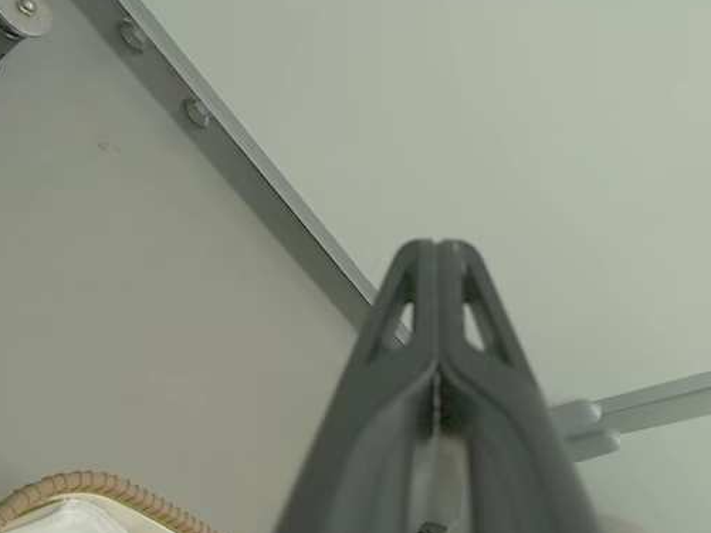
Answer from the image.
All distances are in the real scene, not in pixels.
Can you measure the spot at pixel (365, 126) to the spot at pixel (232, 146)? 151 mm.
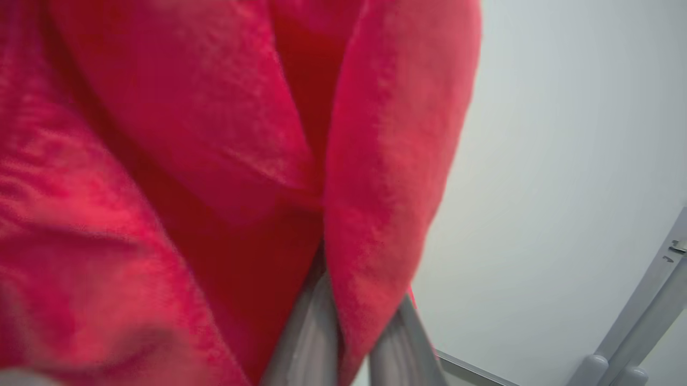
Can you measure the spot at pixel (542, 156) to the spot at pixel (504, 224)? 136 mm.
